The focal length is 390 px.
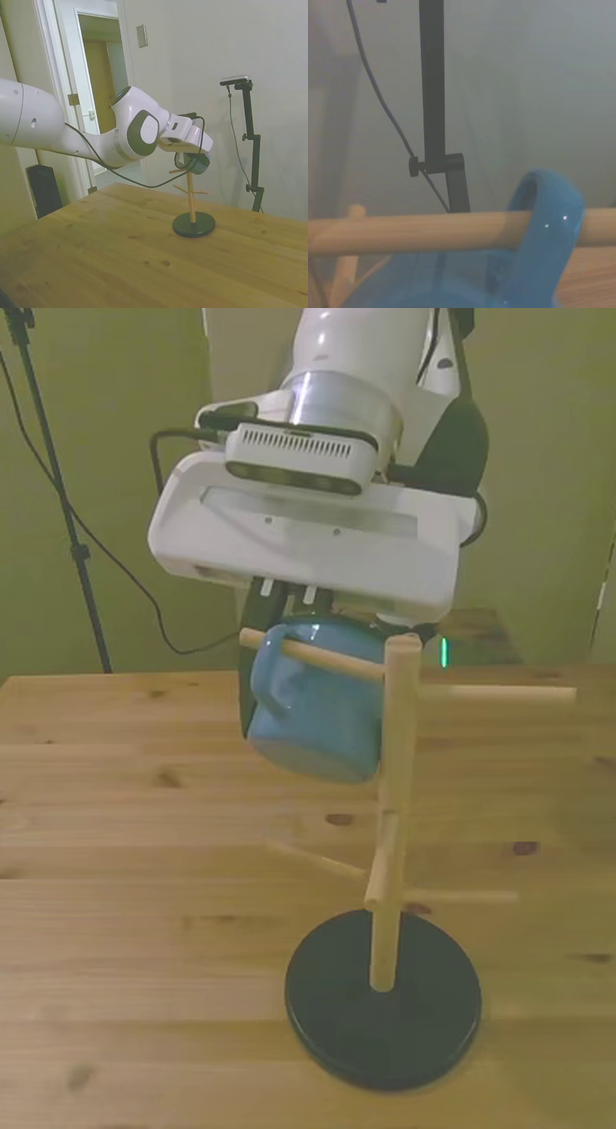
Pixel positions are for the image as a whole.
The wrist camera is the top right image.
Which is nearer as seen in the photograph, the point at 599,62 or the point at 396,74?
the point at 396,74

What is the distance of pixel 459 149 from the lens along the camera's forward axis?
2.305 feet

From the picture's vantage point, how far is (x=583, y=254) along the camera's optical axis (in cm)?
48.4

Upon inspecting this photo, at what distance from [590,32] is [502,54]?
149 millimetres

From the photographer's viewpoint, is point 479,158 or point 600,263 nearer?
point 600,263

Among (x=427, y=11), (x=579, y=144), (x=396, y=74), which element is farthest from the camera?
(x=579, y=144)

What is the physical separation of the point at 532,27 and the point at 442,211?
0.401 meters

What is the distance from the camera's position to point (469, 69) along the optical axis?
610 millimetres

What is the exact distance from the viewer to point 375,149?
666 millimetres

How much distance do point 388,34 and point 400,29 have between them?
0.71 inches

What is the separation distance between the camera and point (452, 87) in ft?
2.040

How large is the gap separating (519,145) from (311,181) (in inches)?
14.50

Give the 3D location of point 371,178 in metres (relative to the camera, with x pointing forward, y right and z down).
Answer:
(0.701, -0.158, 0.042)

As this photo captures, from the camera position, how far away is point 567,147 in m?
0.774

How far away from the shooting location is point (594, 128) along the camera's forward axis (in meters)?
0.761

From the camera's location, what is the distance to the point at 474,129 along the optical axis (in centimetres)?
68.4

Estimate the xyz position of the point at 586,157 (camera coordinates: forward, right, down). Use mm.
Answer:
(810, 259, 7)
